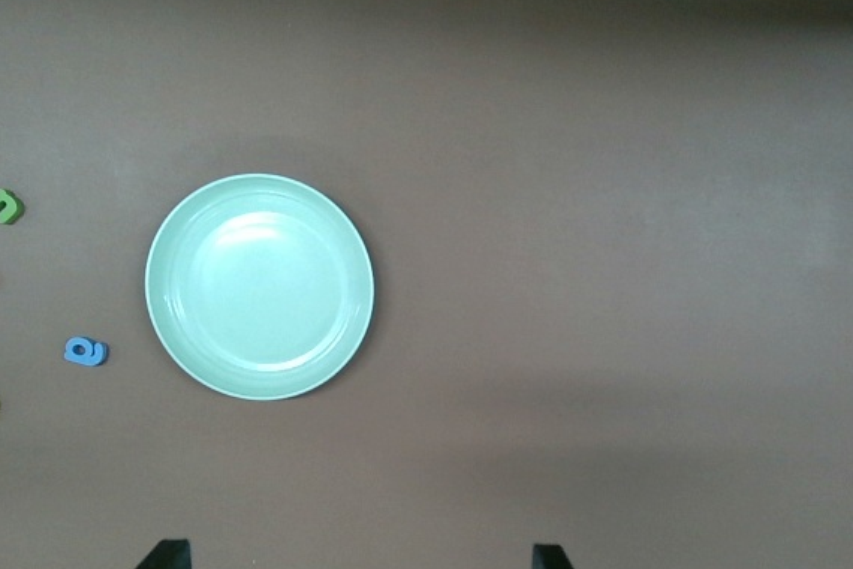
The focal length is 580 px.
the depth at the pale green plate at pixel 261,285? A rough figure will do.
53 cm
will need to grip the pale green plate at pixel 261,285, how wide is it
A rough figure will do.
20 cm
